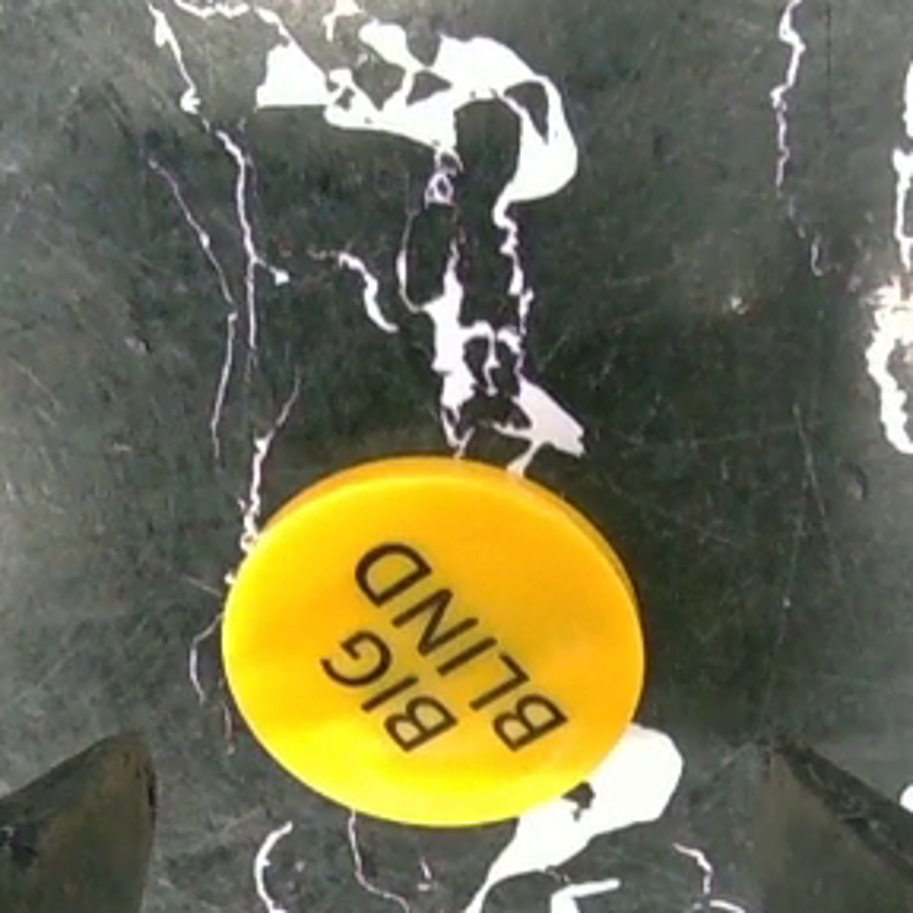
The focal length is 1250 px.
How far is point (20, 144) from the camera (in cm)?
12.3
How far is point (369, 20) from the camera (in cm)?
11.5
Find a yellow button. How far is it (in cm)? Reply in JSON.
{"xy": [435, 641], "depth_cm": 14.3}
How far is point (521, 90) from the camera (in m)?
0.118
